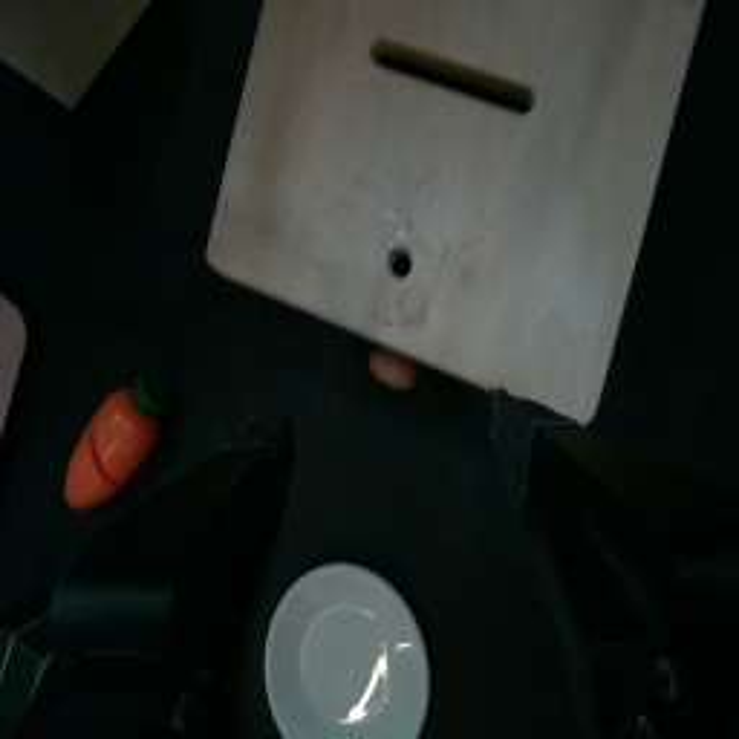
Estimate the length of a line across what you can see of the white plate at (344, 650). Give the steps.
Real size ≈ 9.4 cm
Opposite edges: (267, 650), (425, 650)
Size in pixels = 425 - 267 = 158 px
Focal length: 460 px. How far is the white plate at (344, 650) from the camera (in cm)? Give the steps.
Depth = focal length * real size / size in pixels = 460 * 9.4 / 158 = 27.4 cm
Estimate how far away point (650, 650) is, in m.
0.078
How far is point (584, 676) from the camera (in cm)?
10.0
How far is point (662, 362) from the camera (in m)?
0.237
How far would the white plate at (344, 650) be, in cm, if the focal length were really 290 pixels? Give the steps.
Depth = focal length * real size / size in pixels = 290 * 9.4 / 158 = 17.3 cm
